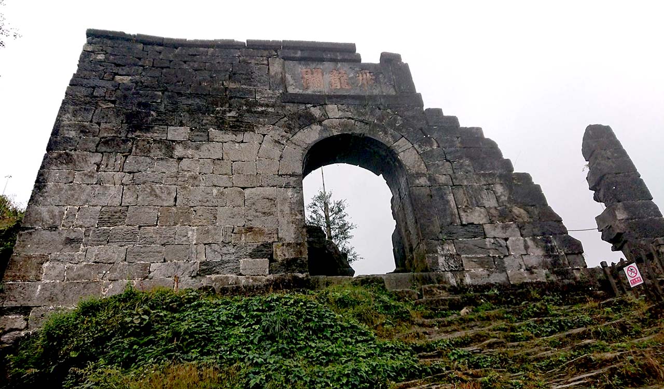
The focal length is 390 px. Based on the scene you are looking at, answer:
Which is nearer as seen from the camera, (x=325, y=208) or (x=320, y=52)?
(x=320, y=52)

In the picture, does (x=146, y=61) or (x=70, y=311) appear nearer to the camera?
(x=70, y=311)

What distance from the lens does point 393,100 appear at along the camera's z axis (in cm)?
824

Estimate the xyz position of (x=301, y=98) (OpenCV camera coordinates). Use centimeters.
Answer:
(-62, -194, 787)

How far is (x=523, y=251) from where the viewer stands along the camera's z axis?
656 centimetres

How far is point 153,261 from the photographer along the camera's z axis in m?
5.71

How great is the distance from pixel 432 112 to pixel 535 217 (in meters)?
2.87

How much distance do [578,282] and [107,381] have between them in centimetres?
663

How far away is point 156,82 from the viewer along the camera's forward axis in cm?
755

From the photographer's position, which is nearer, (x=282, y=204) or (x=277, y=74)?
(x=282, y=204)

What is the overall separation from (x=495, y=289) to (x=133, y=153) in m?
6.36

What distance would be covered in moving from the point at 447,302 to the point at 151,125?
584 centimetres

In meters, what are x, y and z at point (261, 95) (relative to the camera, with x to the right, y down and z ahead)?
(-1.41, -1.98, 7.77)

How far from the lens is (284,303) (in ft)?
16.8

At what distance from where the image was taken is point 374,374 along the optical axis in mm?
3939

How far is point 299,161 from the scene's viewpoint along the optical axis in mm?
7047

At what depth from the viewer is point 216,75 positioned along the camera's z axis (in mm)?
7867

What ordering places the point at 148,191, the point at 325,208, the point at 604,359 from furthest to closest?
1. the point at 325,208
2. the point at 148,191
3. the point at 604,359

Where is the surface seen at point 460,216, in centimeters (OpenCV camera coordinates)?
(228, 38, 688)

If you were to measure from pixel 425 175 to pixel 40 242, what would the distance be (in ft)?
20.6

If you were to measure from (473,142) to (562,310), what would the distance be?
3.56 meters

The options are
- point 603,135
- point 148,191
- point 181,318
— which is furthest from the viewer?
point 603,135

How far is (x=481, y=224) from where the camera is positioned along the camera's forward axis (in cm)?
683
